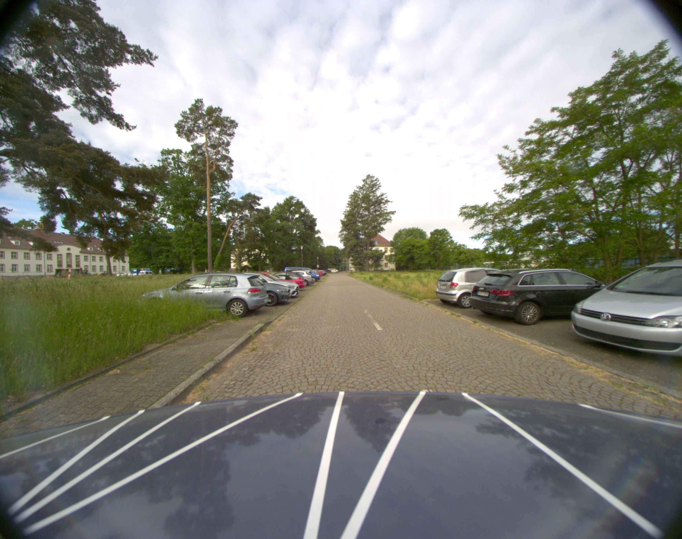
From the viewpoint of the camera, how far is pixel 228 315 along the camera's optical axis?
759cm

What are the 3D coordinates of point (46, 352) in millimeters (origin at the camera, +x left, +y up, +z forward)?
(4023, -1088, 3261)

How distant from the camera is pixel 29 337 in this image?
323 cm

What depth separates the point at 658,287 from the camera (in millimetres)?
5067

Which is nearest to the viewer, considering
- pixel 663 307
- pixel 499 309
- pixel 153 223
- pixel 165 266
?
pixel 663 307

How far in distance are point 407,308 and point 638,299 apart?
623 centimetres

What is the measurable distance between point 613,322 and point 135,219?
12.6 meters

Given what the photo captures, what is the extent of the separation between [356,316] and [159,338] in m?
5.44

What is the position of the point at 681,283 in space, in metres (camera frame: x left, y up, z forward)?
(-6.77, -0.22, 4.79)

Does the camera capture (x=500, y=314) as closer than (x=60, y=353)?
No

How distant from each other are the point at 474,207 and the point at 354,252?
59023mm

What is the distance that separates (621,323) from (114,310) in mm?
8818

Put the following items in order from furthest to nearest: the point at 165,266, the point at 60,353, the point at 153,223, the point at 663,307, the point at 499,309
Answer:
the point at 165,266
the point at 153,223
the point at 499,309
the point at 663,307
the point at 60,353

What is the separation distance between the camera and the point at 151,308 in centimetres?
531

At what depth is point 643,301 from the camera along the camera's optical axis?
420 centimetres

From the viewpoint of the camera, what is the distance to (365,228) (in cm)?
6791

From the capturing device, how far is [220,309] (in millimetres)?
7636

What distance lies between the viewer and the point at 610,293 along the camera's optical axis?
193 inches

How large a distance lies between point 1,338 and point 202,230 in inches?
2296

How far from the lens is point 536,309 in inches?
240

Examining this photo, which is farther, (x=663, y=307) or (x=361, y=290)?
(x=361, y=290)

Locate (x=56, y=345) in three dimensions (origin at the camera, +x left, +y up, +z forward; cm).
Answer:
(404, -104, 338)

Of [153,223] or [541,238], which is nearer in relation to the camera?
[153,223]
